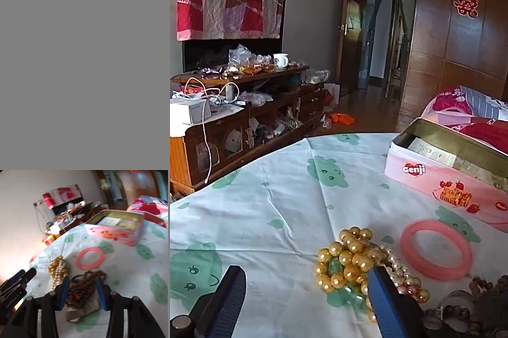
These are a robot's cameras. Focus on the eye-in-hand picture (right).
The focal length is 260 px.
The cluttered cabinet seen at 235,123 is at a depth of 121.6 centimetres.
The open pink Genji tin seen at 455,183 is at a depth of 29.6 centimetres.
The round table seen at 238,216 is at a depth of 21.9 centimetres.
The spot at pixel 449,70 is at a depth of 271.5 centimetres.
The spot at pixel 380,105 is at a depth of 343.0 centimetres.
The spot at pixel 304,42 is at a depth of 231.9 centimetres.
